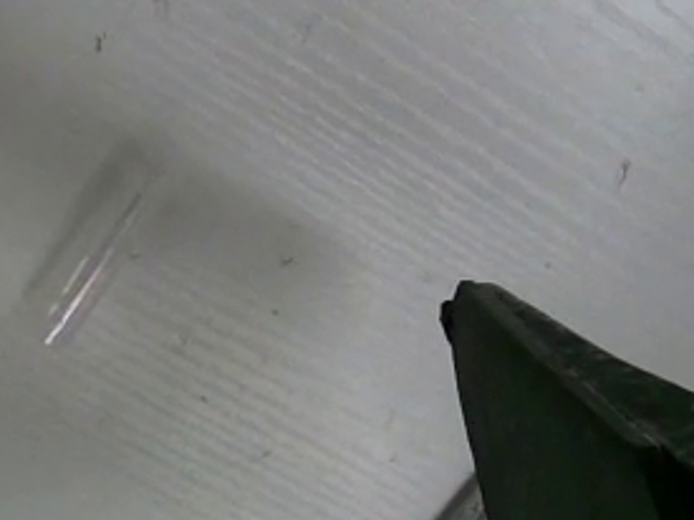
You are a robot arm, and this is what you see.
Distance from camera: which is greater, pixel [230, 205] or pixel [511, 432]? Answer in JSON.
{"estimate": "pixel [230, 205]"}

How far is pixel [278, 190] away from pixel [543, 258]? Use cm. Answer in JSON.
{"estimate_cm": 5.3}

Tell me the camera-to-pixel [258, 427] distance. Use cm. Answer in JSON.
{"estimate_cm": 19.1}

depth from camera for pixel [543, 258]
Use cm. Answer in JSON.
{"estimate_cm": 19.1}

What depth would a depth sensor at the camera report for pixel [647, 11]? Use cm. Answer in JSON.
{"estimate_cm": 17.8}

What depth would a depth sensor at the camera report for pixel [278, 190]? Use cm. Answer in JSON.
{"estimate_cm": 17.5}

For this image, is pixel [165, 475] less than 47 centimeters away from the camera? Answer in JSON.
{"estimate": true}

